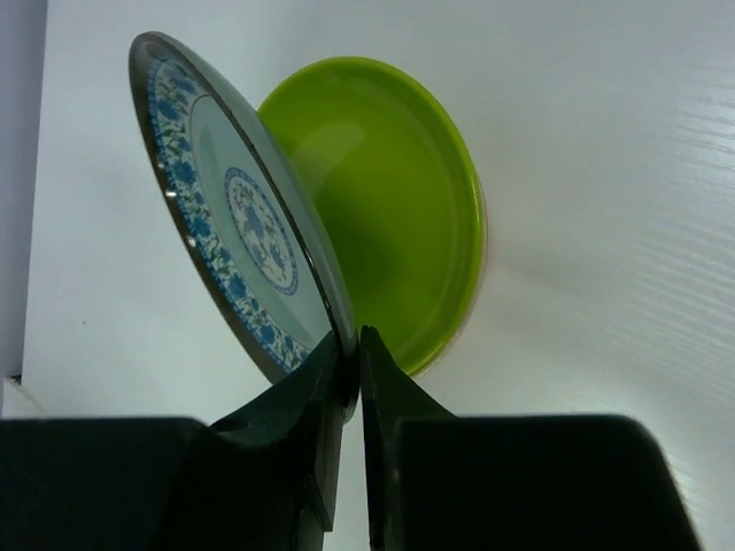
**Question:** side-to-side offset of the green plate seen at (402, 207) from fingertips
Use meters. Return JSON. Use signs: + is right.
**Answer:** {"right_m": 0.022}

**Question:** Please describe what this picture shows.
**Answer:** A dark gripper holds a patterned blue and white dish by its rim, tilted above a green dish that rests on a pale surface.

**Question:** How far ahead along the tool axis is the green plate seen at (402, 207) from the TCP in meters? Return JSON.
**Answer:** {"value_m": 0.087}

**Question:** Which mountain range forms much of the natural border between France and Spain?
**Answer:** The Pyrenees

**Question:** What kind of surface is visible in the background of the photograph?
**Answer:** The background is a plain, pale surface that appears white or light grey.

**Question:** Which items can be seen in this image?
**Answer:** A blue and white dish, a green dish and a black gripper

